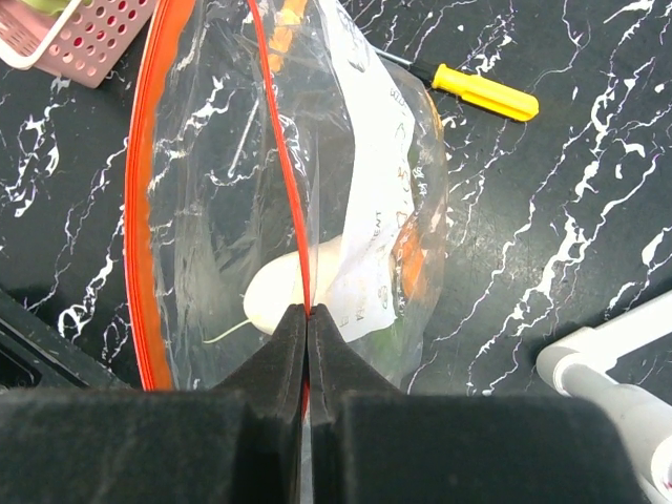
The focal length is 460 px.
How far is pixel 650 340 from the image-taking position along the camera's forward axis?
1.103 feet

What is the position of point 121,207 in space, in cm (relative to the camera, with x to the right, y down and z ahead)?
(-19.6, -4.1, 40.4)

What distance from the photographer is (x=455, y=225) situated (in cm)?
37.3

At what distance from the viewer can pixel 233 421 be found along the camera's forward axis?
3.5 centimetres

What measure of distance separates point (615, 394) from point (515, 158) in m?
0.189

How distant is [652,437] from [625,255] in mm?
188

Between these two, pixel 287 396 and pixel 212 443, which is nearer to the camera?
pixel 212 443

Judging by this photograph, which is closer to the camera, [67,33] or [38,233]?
[67,33]

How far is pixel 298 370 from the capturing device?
0.305 ft

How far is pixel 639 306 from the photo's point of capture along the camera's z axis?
34.6 centimetres

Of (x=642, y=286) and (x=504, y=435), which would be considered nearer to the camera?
(x=504, y=435)

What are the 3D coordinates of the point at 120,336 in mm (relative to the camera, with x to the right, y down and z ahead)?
(-198, 78, 406)

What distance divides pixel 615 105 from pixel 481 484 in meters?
0.408

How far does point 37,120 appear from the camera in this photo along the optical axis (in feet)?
1.353

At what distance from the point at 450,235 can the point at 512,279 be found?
0.196 feet

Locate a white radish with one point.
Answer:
[271, 296]

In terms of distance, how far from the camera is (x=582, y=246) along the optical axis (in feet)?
1.190

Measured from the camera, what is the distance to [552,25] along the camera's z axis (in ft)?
1.191
